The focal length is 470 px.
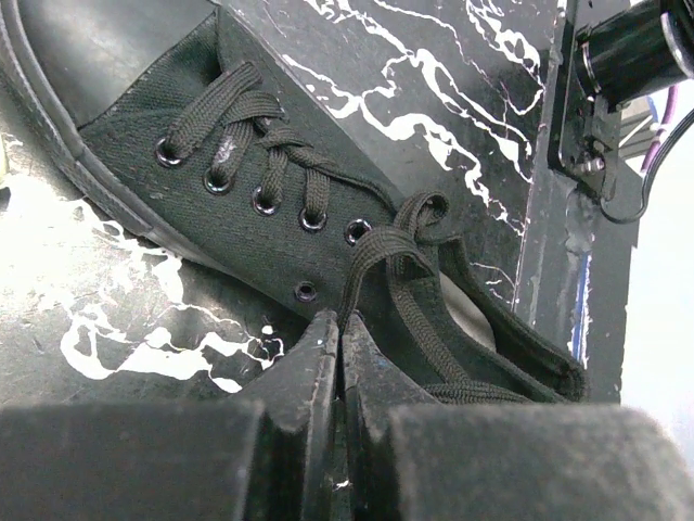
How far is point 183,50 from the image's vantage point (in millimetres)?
146

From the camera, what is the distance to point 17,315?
15.1 cm

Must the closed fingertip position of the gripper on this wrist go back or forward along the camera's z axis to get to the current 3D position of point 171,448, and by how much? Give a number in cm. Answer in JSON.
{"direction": "back", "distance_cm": 11.8}

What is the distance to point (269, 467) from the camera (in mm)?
40

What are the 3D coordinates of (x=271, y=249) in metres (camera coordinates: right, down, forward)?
(-0.025, -0.004, 0.157)

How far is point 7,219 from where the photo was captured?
153mm

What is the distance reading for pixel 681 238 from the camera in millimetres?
414

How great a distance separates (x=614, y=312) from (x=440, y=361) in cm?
24.2

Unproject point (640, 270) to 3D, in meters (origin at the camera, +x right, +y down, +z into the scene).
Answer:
(0.232, 0.008, 0.367)

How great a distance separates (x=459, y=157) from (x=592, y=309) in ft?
0.49

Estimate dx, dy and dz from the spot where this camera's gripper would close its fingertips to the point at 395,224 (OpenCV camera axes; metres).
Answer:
(0.019, -0.031, 0.007)

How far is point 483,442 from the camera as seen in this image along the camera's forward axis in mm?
31

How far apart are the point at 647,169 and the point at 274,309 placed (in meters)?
0.35

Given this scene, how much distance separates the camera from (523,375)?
0.18 m

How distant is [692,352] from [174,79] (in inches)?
17.88

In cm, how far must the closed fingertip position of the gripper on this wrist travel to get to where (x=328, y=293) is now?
1.7

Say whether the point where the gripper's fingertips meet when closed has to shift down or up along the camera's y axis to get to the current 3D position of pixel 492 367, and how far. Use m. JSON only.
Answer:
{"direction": "down", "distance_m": 0.020}

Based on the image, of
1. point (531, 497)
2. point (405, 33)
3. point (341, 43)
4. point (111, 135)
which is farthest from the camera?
point (405, 33)

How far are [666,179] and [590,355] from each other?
20.5cm

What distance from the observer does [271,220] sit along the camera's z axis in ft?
0.51

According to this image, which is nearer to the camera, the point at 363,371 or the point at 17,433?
the point at 17,433

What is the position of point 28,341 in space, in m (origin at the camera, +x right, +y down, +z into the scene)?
(-0.104, 0.027, 0.152)

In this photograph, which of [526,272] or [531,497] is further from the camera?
[526,272]

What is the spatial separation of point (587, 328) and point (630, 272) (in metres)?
0.08

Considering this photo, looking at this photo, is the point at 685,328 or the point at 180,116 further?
the point at 685,328

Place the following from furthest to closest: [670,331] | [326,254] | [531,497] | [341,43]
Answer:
[670,331]
[341,43]
[326,254]
[531,497]

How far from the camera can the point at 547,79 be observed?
1.090 feet
